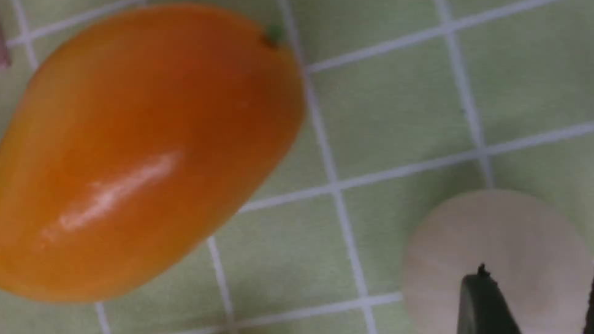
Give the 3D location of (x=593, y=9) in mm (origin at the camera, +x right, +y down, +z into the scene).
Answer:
(88, -47, 163)

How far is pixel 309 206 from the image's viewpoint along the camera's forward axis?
18.8 cm

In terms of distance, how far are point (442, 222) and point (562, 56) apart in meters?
0.062

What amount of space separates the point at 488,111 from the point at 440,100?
0.59 inches

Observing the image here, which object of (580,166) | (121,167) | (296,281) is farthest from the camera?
(296,281)

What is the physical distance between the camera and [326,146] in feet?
0.610

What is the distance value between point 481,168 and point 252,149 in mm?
74

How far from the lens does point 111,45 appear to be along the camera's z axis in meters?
0.147

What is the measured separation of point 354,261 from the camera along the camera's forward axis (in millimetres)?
185

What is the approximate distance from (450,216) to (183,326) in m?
0.105

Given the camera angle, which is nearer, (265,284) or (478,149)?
(478,149)

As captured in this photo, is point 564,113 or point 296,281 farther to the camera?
point 296,281

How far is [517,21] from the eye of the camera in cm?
16.9

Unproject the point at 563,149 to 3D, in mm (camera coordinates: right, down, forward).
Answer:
(81, -5, 167)

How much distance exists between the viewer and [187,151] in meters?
0.143

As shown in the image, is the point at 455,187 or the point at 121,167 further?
the point at 455,187

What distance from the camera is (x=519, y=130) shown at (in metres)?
0.170

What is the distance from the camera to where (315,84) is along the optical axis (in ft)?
0.611

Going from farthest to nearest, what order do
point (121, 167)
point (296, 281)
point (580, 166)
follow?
point (296, 281) > point (580, 166) > point (121, 167)

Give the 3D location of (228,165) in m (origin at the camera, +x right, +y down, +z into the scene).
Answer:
(-0.018, 0.000, 0.149)

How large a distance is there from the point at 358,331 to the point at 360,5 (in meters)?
0.108

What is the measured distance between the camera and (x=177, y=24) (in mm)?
145

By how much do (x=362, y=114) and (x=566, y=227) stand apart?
0.230 ft
